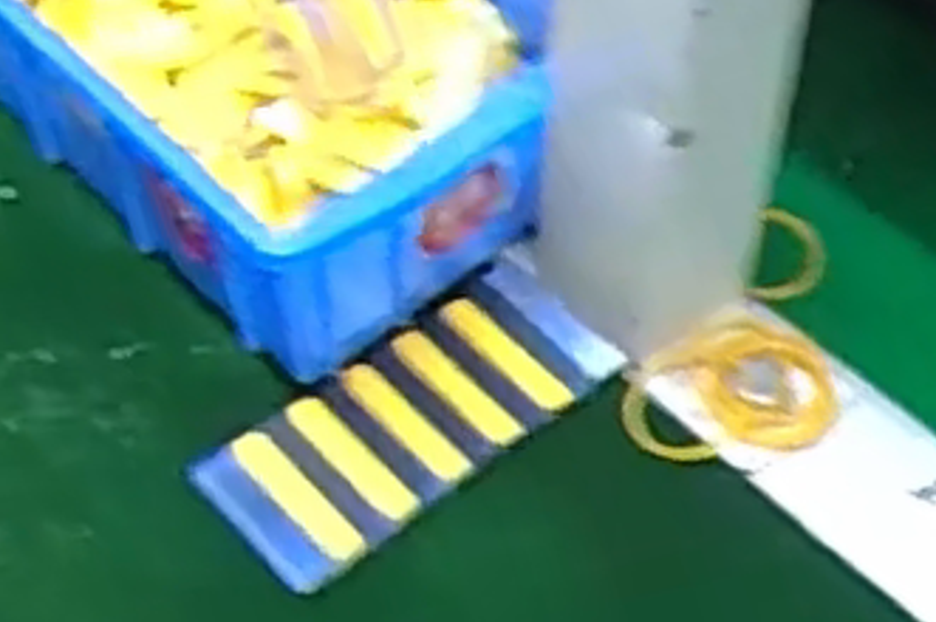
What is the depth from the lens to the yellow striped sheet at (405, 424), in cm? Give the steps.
Edges: (243, 539), (561, 306)
Actual size across the line of sight ≈ 9.9 cm
Apparent size = √((561 - 243)² + (539 - 306)²) = 394 px
Focal length ≈ 1740 px
Distance = focal length · actual size / apparent size = 1740 · 9.9 / 394 = 43.7 cm
